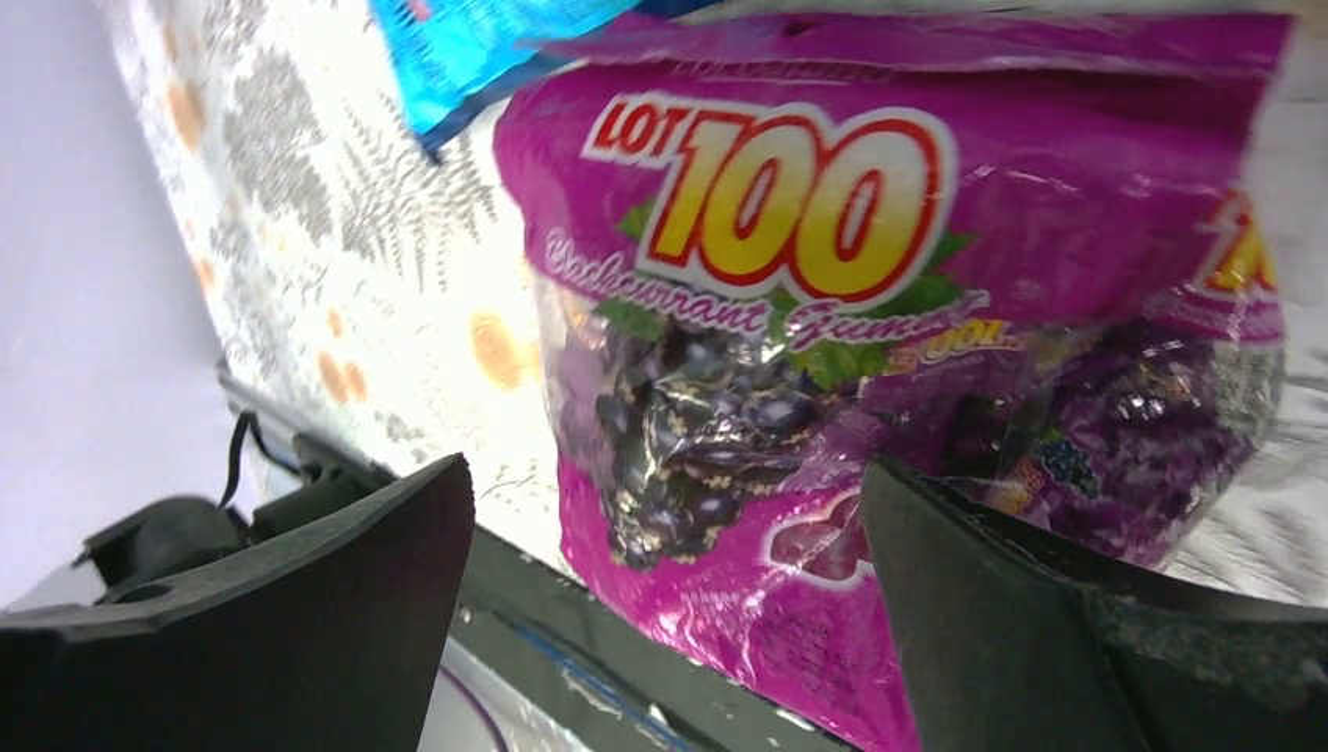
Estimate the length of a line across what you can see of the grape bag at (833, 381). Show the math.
Physical span ≈ 14.1 cm
Endpoints: (548, 381), (1277, 383)
Apparent span = √((1277 − 548)² + (383 − 381)²) = 729 px
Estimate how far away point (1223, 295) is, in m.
0.101
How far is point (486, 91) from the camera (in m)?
0.205
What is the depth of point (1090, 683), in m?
0.068
